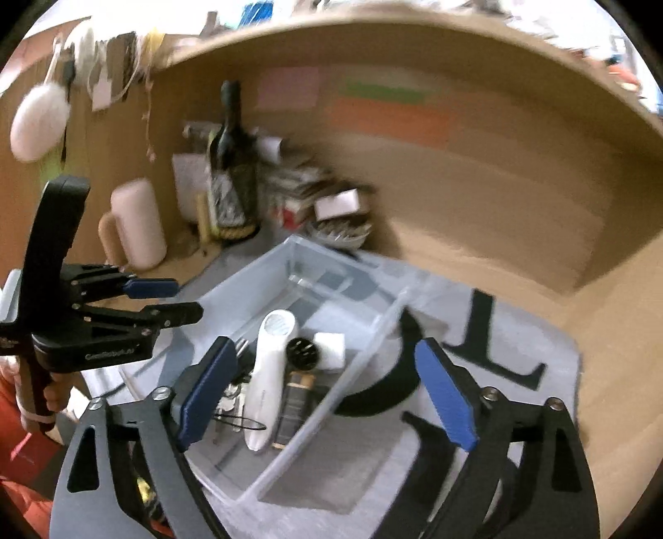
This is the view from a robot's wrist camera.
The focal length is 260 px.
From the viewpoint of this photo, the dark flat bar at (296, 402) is 20.6 cm away.
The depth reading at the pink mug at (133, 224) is 32.7 cm.
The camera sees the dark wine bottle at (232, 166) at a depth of 32.6 cm.
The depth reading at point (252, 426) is 18.7 cm.
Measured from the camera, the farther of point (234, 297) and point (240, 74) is point (240, 74).
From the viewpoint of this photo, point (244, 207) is 36.5 cm away.
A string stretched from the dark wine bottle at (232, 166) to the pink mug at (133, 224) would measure 19.6 cm.
